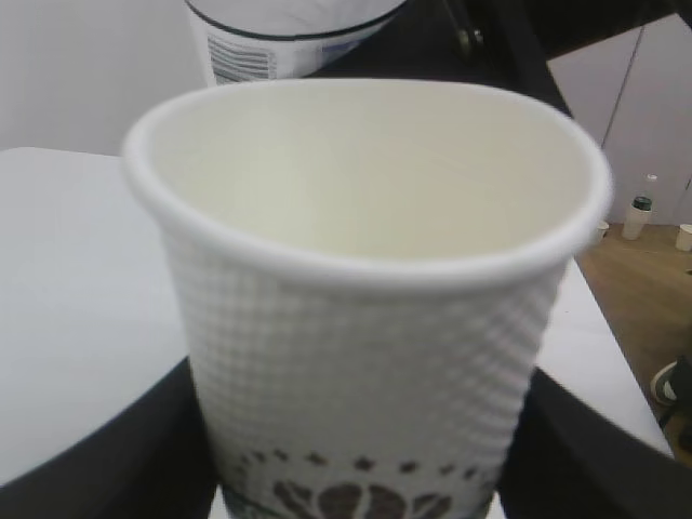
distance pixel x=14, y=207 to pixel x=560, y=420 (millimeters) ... 538
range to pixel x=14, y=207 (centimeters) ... 49.5
